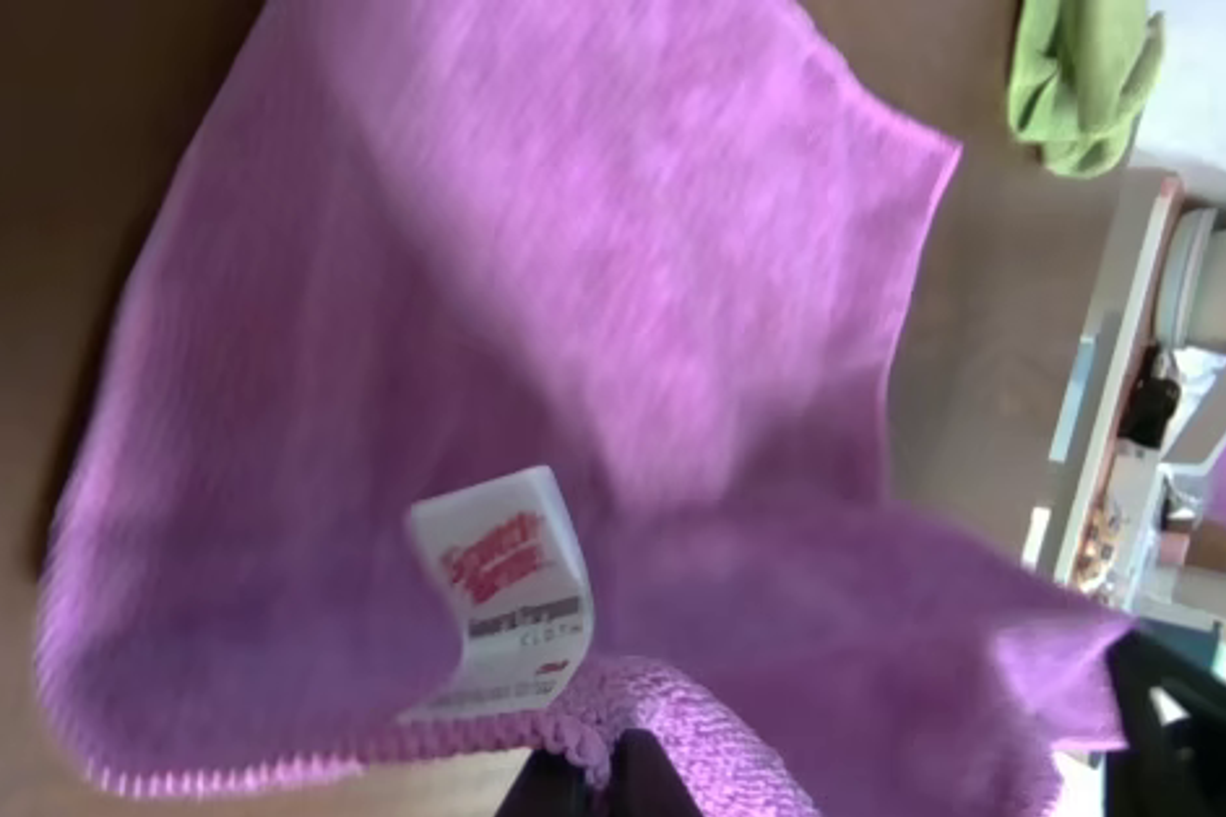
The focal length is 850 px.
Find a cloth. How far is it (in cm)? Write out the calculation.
Position in the image: (1089, 42)
Endpoints: (1008, 88), (1149, 88)
Size in the image = 1149 − 1008 = 141 px
True size ≈ 7.5 cm
Distance from the camera = focal length × true size / size in the image = 850 × 7.5 / 141 = 45.2 cm
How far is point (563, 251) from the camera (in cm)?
19.8
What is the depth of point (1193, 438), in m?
1.074
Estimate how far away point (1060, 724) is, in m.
0.258
